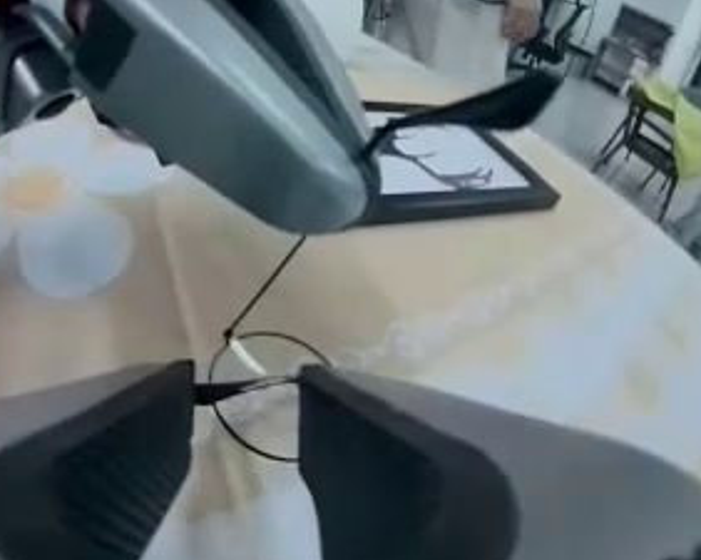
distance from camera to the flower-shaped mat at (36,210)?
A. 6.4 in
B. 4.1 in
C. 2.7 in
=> A
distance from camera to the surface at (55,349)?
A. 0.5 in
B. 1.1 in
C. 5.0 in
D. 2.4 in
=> C
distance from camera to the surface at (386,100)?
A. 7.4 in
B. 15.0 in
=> B
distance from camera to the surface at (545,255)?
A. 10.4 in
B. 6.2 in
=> A
